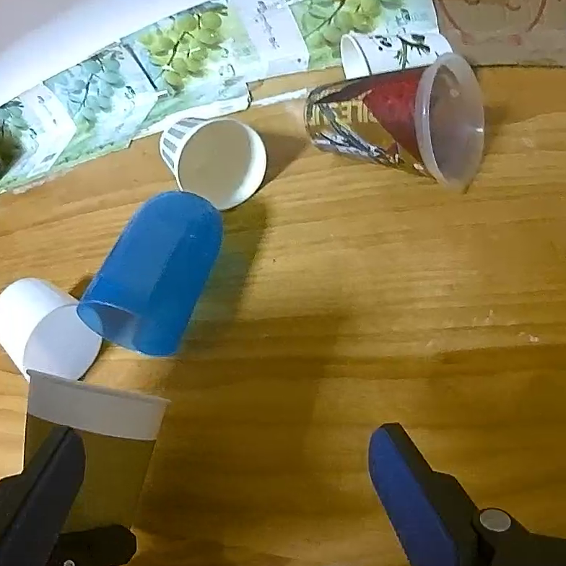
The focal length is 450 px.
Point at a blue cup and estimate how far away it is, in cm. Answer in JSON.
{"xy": [143, 294], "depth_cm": 24.7}
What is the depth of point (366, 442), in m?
0.200
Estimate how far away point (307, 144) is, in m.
0.351
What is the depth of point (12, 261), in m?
0.457
